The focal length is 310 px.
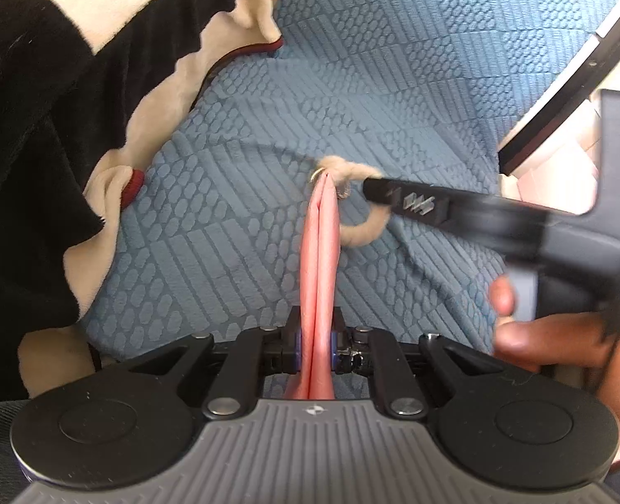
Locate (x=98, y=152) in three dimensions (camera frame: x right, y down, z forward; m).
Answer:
(-0.136, -0.063, 0.154)

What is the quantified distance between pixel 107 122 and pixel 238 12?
0.592 feet

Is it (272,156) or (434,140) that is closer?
(272,156)

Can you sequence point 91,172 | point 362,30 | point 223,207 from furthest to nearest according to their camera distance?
1. point 362,30
2. point 223,207
3. point 91,172

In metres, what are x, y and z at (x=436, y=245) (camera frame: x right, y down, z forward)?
(0.116, -0.006, 0.264)

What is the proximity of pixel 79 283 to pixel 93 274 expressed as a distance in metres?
0.011

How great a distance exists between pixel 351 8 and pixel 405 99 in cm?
13.4

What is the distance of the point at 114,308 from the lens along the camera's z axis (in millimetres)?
160

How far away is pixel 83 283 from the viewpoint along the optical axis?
14.4 cm

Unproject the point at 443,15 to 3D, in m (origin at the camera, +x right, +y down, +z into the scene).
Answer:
(0.148, -0.266, 0.242)

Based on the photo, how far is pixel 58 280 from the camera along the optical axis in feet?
0.416

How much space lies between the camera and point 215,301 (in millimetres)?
185

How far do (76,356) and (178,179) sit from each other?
0.146 m

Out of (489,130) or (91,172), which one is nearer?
(91,172)

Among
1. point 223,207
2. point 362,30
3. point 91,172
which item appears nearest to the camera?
point 91,172

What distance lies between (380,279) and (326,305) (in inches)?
4.53

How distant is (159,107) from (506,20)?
0.385 meters

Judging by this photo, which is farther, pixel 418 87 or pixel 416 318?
pixel 418 87

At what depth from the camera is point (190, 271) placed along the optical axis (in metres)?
0.186

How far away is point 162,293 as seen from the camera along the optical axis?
0.576 feet

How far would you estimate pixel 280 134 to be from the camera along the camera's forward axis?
9.97 inches

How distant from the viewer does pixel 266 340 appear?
0.101 meters

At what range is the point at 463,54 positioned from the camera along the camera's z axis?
10.95 inches
